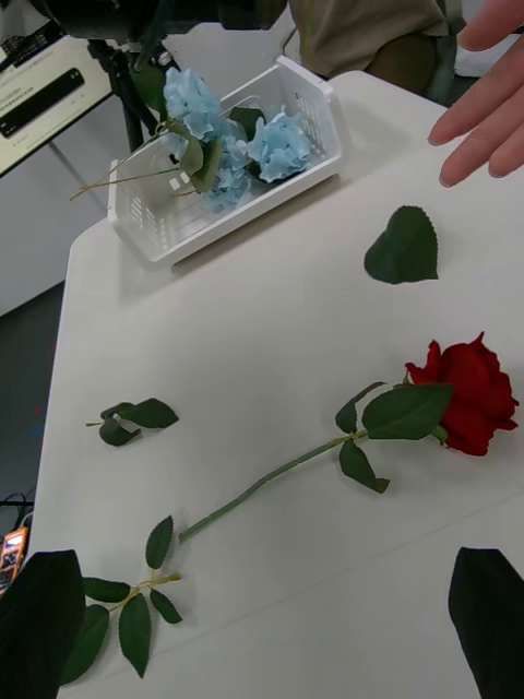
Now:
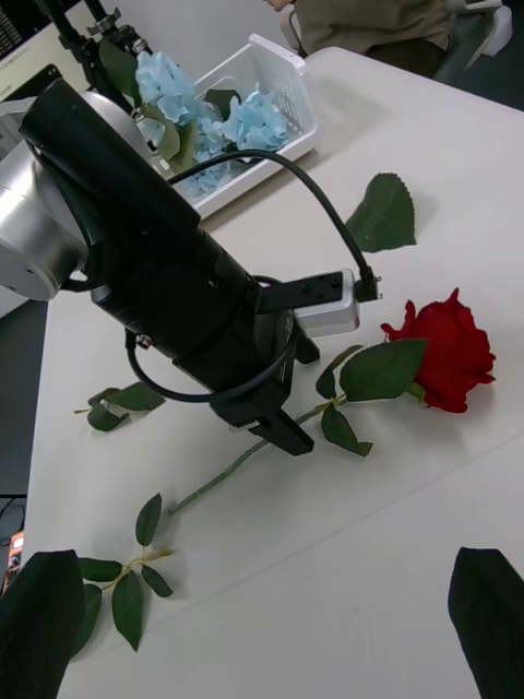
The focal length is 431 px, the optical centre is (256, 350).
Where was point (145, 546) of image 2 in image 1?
[155, 569]
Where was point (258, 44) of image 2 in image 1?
[285, 66]
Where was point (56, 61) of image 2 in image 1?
[79, 66]
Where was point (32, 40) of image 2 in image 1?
[56, 45]
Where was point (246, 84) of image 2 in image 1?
[271, 105]
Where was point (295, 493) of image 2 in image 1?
[309, 525]
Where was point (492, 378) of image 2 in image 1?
[515, 424]
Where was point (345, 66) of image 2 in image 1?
[369, 91]
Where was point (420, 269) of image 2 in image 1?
[442, 304]
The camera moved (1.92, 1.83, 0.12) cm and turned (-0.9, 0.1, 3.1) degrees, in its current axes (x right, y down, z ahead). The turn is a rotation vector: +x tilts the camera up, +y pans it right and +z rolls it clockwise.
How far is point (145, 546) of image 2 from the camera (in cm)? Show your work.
In image 1: (155, 569)
Lens distortion: small
With the camera's turn undone = (155, 569) rotated by (0.9, -0.1, -3.1) degrees = (167, 566)
Disparity in x = 167 − 145 = 22 px
Pixels from centre = 167 − 256 = -89 px
Depth = (focal length × move right − pixels from centre × move ahead) / disparity = (431 × 1.92 − (-89) × 0.12) / 22 = (827.52 − (-10.68)) / 22 = 838.2 / 22 = 38.1 cm
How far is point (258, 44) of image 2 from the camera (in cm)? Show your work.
In image 1: (285, 66)
Lens distortion: too large to triangulate
Depth ≈ 69.6 cm
